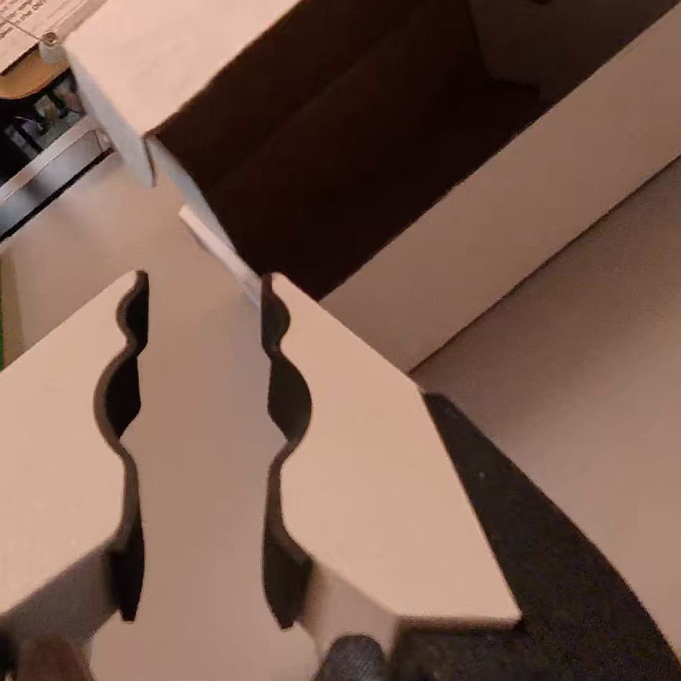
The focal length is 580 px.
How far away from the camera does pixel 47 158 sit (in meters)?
0.591

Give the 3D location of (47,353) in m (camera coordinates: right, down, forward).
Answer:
(-0.053, 0.002, 0.095)

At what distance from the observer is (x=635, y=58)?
0.184 meters

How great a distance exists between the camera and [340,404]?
0.315 ft

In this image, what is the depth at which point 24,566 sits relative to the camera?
6.1cm

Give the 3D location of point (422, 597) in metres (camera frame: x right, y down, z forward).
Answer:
(0.008, 0.029, 0.069)

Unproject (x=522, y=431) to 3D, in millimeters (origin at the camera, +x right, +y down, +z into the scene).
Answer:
(47, 26, 180)

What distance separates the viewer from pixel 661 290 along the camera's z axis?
0.192 metres

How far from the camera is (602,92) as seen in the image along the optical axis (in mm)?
184

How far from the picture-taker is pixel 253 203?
246 millimetres

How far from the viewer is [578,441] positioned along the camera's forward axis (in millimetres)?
173

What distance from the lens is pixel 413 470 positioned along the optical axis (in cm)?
8.6
